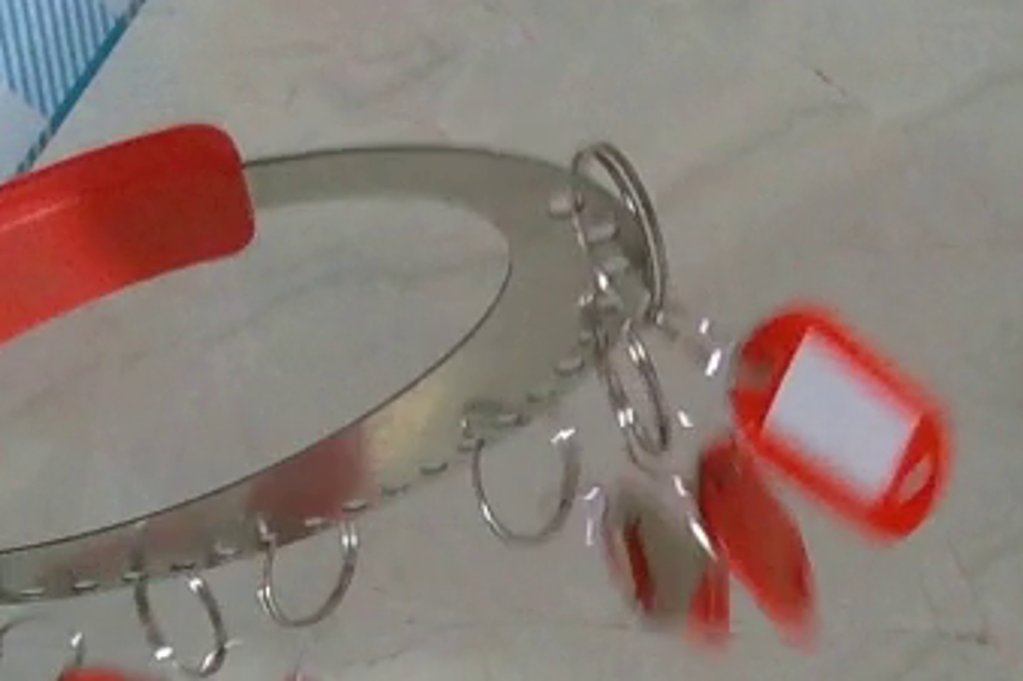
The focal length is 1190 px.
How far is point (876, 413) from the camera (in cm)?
16.2
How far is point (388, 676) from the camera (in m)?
0.36
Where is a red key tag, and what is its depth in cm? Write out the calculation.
Pixel: (824, 407)
Endpoints: (793, 480), (889, 363)
Span in pixels = √((889 − 793)² + (480 − 363)²) = 151 px
Actual span ≈ 2.1 cm
Distance = focal length × actual span ÷ span in pixels = 1190 × 2.1 ÷ 151 = 16.5 cm
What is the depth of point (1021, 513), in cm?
28.3
